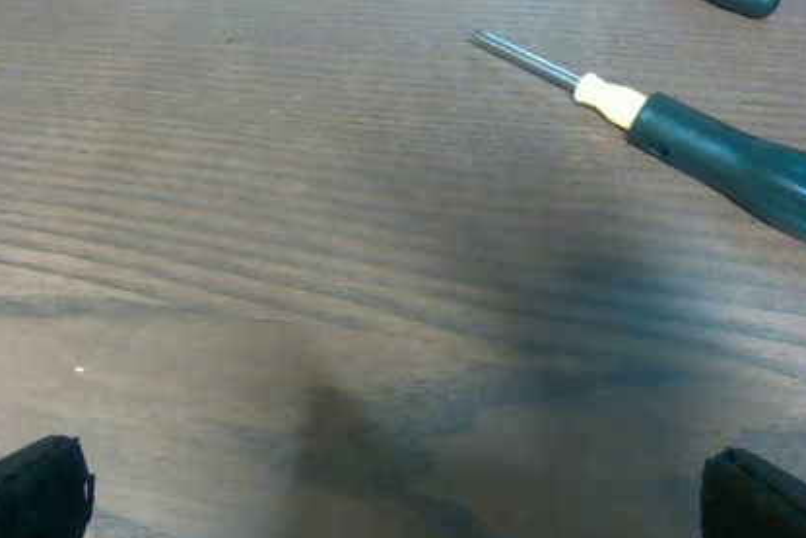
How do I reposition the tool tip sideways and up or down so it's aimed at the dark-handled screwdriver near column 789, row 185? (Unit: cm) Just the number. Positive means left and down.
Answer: -11.3, -1.1
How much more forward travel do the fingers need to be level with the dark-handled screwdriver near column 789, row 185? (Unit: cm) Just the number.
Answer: 10.0
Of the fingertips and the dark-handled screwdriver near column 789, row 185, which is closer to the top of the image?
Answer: the dark-handled screwdriver near column 789, row 185
